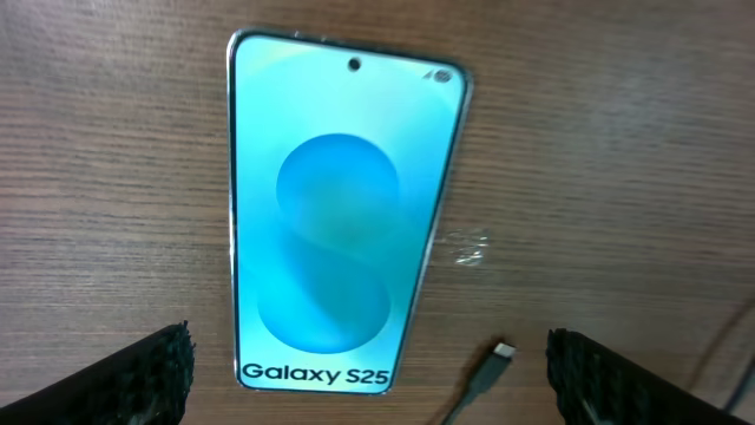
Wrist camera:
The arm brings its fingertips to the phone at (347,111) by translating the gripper 0.8 centimetres to the left, 4.9 centimetres up and 4.7 centimetres forward.
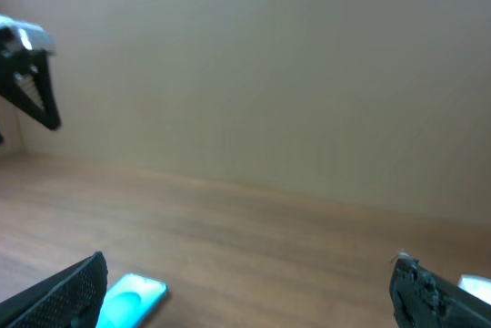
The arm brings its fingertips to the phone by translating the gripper 14.0 centimetres to the left, 22.4 centimetres down and 19.0 centimetres forward.
